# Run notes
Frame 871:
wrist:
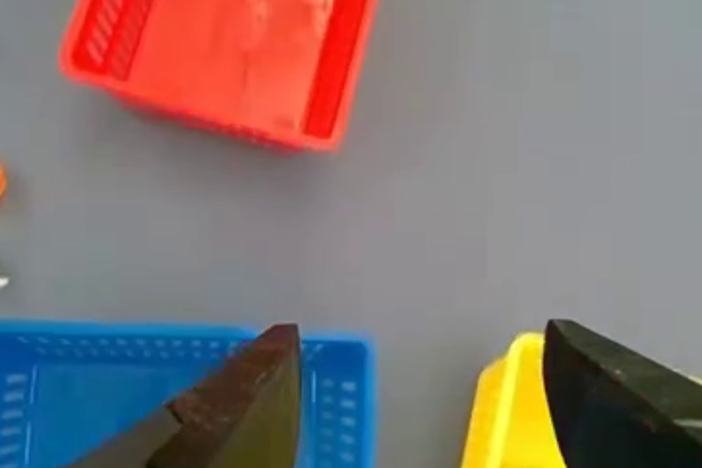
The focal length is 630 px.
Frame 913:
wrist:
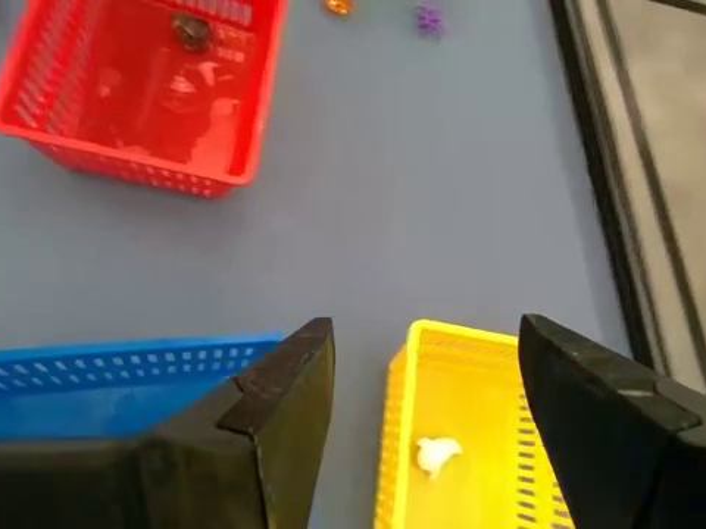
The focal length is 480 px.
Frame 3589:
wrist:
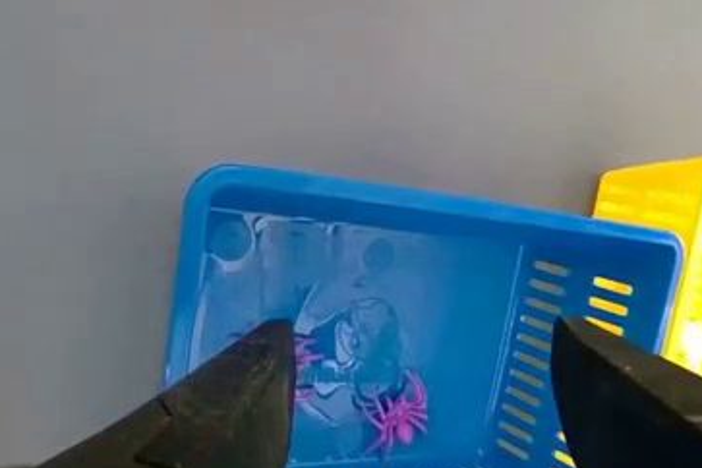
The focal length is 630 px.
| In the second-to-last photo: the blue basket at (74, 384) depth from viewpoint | 22.1 cm |
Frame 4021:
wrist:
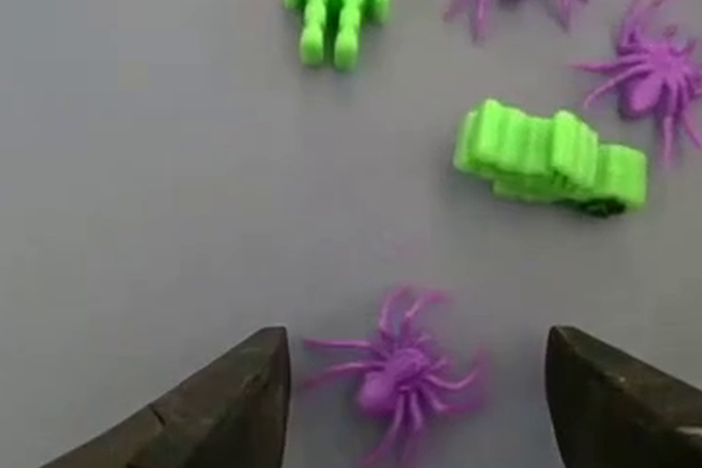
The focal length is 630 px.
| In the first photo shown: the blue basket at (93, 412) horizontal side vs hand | left |
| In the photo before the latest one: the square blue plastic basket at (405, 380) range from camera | 22.4 cm |
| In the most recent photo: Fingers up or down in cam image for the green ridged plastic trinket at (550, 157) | up |
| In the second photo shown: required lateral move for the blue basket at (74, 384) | left |
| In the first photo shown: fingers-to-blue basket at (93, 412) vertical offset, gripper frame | down: 10.4 cm |
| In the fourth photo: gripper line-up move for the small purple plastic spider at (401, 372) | left: 0.4 cm / down: 0.3 cm |
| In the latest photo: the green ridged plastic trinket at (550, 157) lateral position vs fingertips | right: 2.0 cm |
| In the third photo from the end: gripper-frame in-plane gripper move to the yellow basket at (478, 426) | right: 5.2 cm / down: 14.9 cm |
